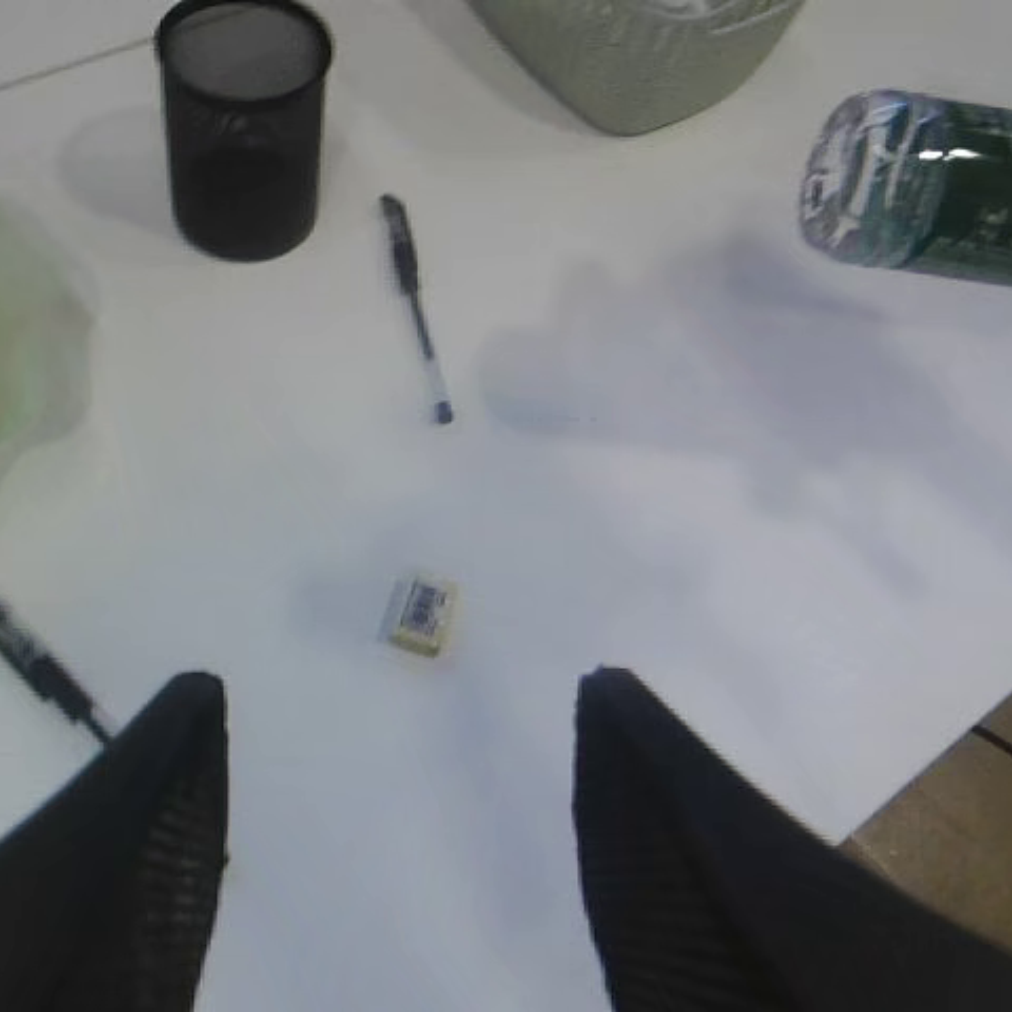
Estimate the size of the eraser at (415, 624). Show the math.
Real span ≈ 3.3 cm
Opposite edges: (407, 649), (430, 579)
Span in the image = sqrt((430 - 407)^2 + (649 - 579)^2) = 74 px
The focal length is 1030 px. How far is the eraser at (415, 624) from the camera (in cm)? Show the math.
Depth = focal length * real span / span in the image = 1030 * 3.3 / 74 = 45.9 cm
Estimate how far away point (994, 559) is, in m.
0.51
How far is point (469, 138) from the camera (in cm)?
62.2
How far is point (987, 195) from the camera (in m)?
0.35
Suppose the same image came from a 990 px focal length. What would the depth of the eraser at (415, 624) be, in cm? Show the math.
Depth = focal length * real span / span in the image = 990 * 3.3 / 74 = 44.1 cm
